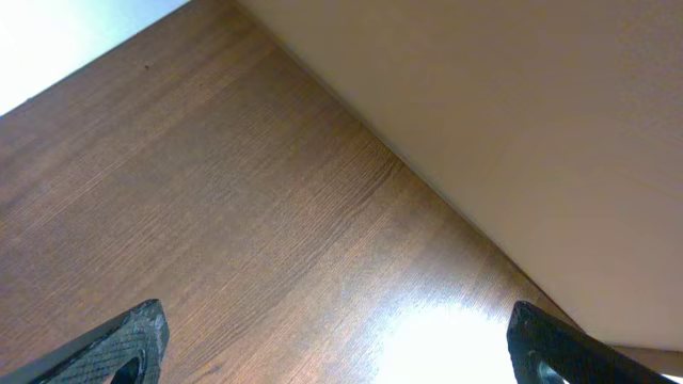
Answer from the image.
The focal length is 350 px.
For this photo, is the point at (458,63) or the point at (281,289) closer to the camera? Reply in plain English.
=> That's the point at (458,63).
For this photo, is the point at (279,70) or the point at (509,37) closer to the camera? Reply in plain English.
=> That's the point at (509,37).
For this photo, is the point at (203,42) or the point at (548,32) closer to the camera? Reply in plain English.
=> That's the point at (548,32).
